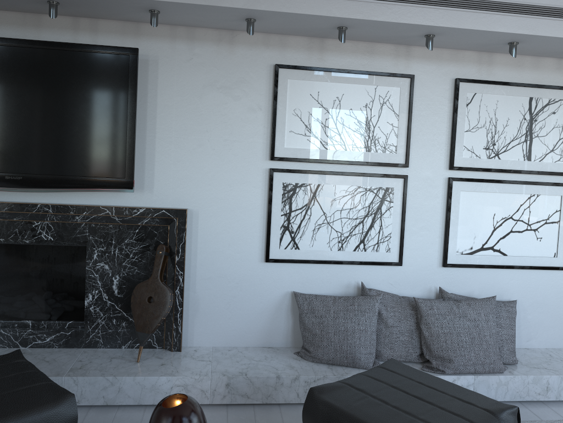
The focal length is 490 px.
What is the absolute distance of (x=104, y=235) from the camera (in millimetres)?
2572

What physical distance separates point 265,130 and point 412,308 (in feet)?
4.16

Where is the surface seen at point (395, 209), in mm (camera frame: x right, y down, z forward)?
(648, 97, 2779)

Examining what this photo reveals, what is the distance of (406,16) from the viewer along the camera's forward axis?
7.69ft

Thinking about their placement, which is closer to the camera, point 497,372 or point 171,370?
point 171,370

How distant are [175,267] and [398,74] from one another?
1.62 m

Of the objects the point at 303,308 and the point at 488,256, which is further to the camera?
the point at 488,256

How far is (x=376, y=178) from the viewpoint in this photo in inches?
109

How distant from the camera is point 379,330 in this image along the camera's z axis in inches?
104

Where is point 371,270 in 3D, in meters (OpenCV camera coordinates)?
(0.52, 0.45, 2.80)

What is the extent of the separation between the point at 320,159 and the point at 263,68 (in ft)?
1.93

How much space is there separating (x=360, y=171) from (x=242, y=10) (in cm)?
108

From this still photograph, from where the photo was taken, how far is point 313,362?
2.56 metres

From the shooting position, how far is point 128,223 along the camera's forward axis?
8.45ft

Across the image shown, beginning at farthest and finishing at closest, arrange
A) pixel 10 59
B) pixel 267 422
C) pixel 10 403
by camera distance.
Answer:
pixel 10 59 → pixel 267 422 → pixel 10 403

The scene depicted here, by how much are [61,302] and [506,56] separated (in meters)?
2.85

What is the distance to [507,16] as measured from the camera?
2.41 m

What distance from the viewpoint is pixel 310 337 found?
259 centimetres

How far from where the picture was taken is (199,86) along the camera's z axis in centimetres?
262

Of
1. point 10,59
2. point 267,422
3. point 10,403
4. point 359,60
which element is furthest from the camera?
point 359,60

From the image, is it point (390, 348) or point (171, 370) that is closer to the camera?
point (171, 370)

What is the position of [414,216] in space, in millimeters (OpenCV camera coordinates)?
(770, 140, 2813)

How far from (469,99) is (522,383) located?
5.09ft
